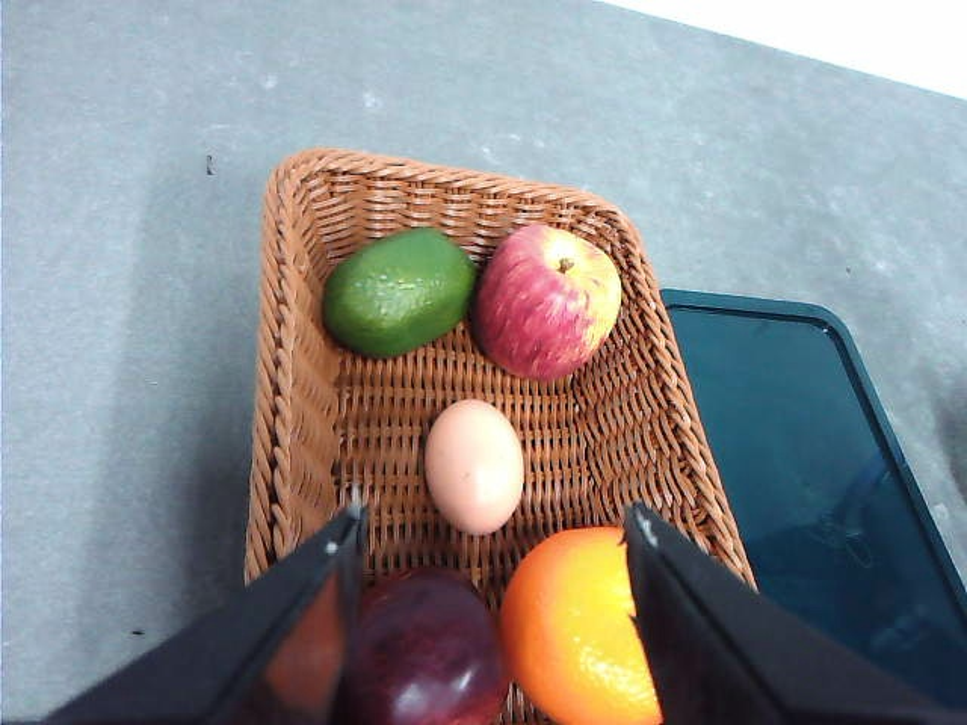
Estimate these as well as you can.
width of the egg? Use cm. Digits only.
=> 4.3
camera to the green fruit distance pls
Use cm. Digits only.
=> 30.8
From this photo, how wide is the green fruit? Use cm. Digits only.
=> 5.3
